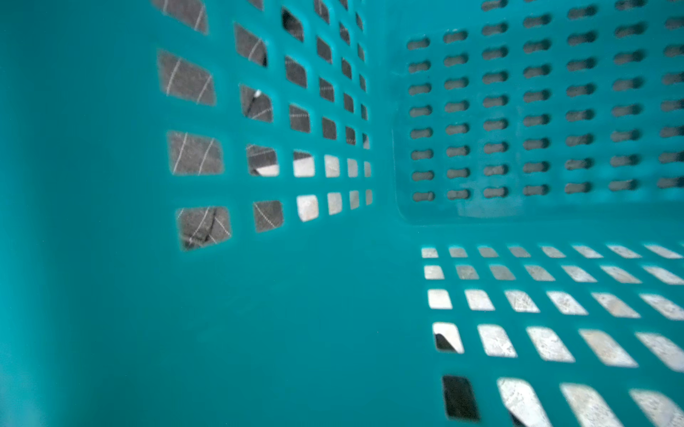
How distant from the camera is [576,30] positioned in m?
0.103

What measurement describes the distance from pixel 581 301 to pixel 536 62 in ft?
0.316

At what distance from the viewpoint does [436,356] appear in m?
0.070

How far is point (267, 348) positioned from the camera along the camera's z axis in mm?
54

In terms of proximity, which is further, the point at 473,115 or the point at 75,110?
the point at 473,115

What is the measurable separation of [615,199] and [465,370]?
0.108m

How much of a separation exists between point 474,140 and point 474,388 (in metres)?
0.100

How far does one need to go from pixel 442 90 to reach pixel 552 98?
48 mm

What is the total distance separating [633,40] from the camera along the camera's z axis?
9.9cm

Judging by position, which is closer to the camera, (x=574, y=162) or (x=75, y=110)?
(x=75, y=110)

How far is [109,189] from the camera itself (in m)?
0.036

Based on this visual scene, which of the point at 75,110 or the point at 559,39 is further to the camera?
the point at 559,39

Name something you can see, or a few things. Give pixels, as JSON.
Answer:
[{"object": "shirt", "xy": [189, 78]}]

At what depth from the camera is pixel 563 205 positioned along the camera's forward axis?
0.114 metres

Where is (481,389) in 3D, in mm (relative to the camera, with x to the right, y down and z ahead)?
(34, 43, 62)

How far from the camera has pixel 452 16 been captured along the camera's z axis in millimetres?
112

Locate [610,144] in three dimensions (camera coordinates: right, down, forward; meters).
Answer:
(0.116, -0.028, 0.106)

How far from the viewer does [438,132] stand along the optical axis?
12.4 cm
